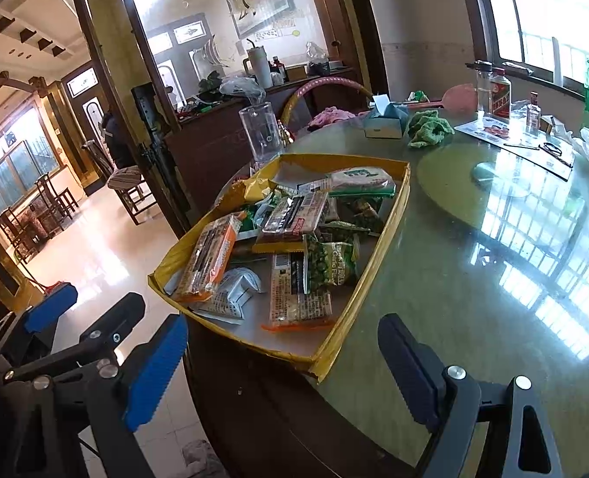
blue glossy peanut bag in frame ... No
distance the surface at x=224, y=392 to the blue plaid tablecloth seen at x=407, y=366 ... Not in the image
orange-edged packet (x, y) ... x=207, y=259
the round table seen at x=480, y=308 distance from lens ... 229 millimeters
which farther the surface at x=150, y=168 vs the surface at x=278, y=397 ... The surface at x=150, y=168
